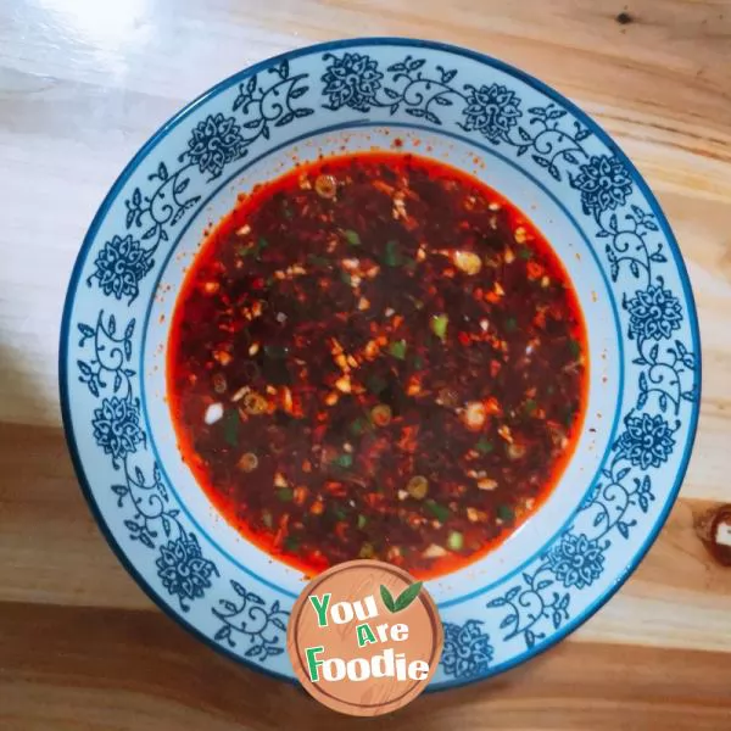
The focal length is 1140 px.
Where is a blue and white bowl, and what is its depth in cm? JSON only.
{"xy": [513, 166], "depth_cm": 38.1}
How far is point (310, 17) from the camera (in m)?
0.38
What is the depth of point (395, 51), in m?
0.36
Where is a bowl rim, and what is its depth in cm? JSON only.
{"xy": [317, 50], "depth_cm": 35.4}
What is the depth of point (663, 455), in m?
0.37
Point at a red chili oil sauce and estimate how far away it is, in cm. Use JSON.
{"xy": [375, 366], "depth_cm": 38.4}
